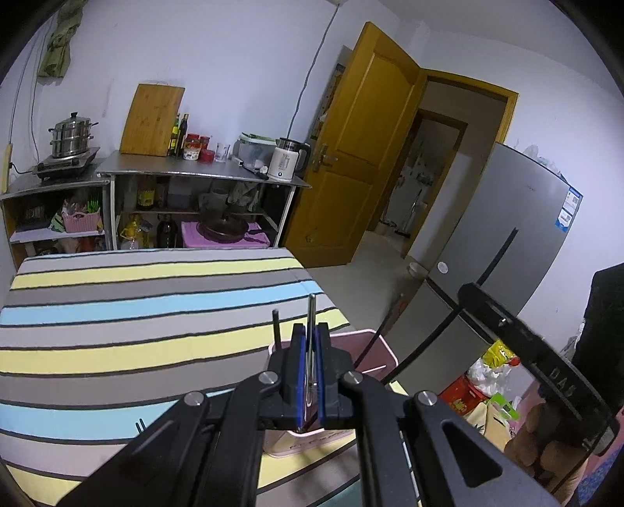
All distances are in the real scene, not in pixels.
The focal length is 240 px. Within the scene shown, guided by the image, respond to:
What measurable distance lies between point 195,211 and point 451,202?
2563 millimetres

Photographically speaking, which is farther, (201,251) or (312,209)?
(312,209)

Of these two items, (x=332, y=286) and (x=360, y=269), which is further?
(x=360, y=269)

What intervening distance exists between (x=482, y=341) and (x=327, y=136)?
1.401 metres

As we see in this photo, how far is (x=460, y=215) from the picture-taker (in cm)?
227.0

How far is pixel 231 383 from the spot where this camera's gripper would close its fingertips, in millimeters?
246

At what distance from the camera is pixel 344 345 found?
0.921 feet

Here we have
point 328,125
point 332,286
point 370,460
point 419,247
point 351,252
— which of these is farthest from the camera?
point 419,247

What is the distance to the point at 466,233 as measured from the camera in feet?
2.958

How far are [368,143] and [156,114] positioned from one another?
1394 millimetres

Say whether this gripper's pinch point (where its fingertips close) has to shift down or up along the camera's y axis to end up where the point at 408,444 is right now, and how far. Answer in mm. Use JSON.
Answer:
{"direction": "down", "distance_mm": 22}

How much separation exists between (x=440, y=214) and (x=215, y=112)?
2.520 meters

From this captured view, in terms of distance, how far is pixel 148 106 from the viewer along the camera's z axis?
89.3 centimetres

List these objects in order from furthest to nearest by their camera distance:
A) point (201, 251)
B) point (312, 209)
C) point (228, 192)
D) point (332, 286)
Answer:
point (332, 286), point (312, 209), point (228, 192), point (201, 251)

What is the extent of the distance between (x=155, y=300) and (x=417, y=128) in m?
3.498

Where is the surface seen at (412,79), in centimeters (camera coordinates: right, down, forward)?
(78.0, -140.9, 126.6)

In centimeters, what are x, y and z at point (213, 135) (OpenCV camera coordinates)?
(-59.2, -82.0, 125.1)

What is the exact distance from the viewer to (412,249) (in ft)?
9.388

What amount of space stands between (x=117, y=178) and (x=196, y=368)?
1219 mm

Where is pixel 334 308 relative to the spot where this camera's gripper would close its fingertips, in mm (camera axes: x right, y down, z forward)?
(58, 57, 398)

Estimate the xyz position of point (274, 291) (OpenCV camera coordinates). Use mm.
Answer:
(-73, 53, 515)

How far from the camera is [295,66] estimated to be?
3.909ft

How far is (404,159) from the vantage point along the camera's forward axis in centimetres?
294.5

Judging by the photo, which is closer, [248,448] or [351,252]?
[248,448]

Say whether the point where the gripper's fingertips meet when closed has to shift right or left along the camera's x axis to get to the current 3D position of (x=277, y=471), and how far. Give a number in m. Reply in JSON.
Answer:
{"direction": "left", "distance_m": 0.037}

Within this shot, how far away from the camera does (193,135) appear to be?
3.813 feet

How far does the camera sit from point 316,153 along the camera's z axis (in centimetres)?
135.2
